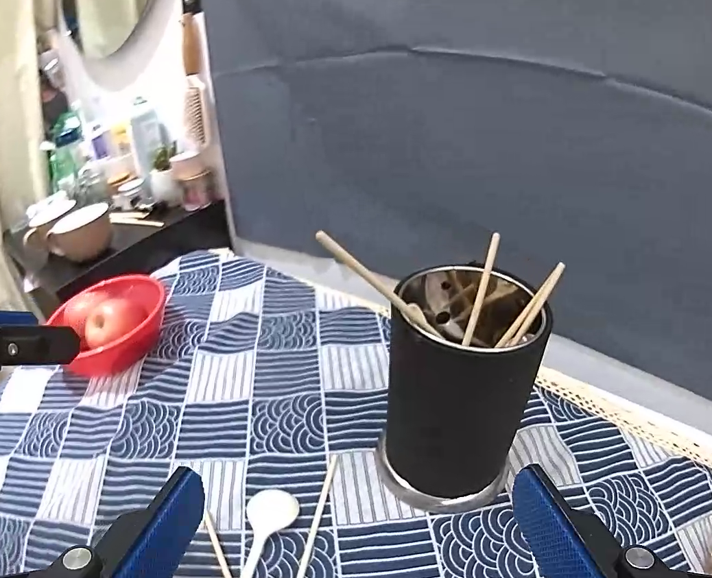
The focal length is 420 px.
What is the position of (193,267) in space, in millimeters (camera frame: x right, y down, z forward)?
(-264, -42, 656)

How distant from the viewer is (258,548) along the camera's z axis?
26.5 cm

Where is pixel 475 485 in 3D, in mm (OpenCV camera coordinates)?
(94, 149, 291)

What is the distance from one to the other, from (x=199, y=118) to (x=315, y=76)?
0.257 m

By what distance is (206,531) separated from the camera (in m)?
0.281

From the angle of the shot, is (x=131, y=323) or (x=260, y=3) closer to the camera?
(x=131, y=323)

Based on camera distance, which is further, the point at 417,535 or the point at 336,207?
the point at 336,207

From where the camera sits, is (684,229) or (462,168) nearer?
(684,229)

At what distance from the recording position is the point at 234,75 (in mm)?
592

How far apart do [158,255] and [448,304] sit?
536mm

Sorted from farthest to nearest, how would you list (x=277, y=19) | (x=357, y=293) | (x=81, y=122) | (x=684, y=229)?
(x=81, y=122), (x=357, y=293), (x=277, y=19), (x=684, y=229)

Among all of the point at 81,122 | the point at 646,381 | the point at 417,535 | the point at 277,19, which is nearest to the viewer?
the point at 417,535

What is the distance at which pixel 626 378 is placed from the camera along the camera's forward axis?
0.422 m

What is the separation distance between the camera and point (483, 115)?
411 mm

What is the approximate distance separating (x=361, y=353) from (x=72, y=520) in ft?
1.159

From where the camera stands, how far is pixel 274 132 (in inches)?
23.59

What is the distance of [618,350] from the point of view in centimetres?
42.7

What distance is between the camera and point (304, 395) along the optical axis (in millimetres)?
415

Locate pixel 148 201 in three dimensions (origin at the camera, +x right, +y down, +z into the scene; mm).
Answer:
(-396, -181, 736)

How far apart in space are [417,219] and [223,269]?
1.028 ft

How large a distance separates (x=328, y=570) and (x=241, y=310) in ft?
1.187

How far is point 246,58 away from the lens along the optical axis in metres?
0.561

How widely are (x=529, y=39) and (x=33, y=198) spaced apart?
1183 millimetres
